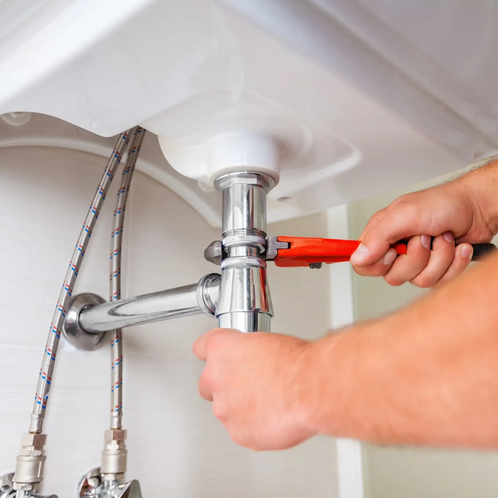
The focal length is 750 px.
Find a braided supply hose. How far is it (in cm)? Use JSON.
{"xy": [69, 287], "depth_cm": 68.5}
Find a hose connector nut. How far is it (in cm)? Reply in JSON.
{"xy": [30, 461], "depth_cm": 63.6}
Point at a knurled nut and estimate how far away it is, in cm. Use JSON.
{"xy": [243, 262], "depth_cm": 59.7}
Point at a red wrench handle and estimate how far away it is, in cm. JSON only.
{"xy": [319, 250], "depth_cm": 61.0}
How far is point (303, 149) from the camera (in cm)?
64.4
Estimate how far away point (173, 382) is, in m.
0.820
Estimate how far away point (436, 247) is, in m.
0.662
